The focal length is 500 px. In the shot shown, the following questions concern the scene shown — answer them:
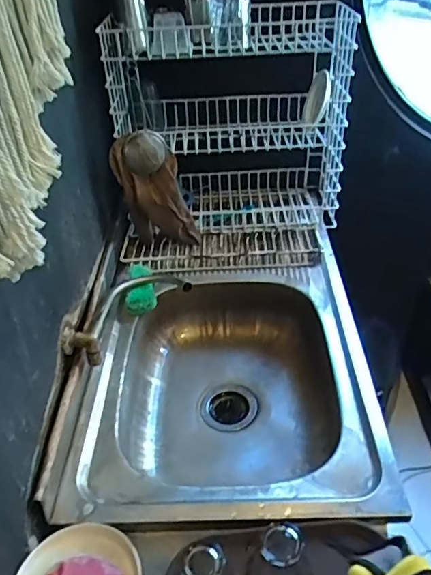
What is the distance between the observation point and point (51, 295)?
0.765 metres

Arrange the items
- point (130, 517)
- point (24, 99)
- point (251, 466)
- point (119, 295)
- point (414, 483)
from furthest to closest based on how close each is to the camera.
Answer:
1. point (414, 483)
2. point (119, 295)
3. point (251, 466)
4. point (130, 517)
5. point (24, 99)

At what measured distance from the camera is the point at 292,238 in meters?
1.151

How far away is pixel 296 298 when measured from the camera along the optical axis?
1060 mm

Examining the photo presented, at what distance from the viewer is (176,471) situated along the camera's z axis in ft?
2.878

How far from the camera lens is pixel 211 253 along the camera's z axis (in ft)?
3.686

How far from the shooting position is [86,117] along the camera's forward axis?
3.109 ft

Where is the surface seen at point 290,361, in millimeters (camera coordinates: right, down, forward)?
(160, 156, 1061)

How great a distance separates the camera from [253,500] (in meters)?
0.697

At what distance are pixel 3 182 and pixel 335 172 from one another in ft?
2.731

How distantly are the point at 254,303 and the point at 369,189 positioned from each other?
1.847ft

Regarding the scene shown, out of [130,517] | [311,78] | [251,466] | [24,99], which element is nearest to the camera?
[24,99]

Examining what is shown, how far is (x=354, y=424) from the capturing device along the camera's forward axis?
784 millimetres

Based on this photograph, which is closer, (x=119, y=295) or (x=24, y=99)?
(x=24, y=99)

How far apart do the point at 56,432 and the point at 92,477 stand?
92 mm

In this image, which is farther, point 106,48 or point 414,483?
point 414,483

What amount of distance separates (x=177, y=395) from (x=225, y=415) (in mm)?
102

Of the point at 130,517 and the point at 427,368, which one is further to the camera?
the point at 427,368

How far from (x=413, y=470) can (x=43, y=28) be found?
1.537m

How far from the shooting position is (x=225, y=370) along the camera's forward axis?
1.042 metres

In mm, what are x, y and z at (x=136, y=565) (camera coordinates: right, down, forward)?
(-98, 341, 616)

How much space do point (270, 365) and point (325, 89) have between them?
2.044 feet

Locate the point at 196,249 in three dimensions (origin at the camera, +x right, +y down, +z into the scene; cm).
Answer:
(-4.3, -8.5, 114.2)
